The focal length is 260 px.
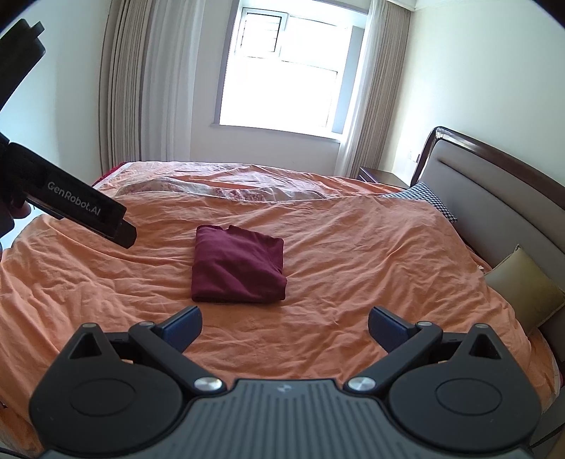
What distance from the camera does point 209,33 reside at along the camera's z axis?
6.502ft

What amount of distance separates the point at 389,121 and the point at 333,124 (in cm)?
71.0

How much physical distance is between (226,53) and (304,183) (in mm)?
1858

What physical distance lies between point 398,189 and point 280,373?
68.31 inches

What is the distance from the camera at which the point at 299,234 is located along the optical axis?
85.3 centimetres

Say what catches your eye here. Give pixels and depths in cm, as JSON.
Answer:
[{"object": "headboard", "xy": [494, 197], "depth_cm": 105.6}]

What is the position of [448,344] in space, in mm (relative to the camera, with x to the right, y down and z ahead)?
(58, 35, 76)

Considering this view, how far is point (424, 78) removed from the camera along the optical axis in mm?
1851

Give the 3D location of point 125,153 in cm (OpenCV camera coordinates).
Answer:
(-181.1, -105.1, 241.2)

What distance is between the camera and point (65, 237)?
1.871 ft

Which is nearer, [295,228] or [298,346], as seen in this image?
[298,346]

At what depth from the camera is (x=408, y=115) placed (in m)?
2.221

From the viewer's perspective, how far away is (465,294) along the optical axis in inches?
25.54

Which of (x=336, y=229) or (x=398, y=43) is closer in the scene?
(x=336, y=229)

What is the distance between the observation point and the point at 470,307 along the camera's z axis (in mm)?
610

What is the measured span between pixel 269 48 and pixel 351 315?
9.919 ft

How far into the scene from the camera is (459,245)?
862 millimetres

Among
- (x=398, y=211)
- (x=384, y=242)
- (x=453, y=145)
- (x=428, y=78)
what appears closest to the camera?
(x=384, y=242)
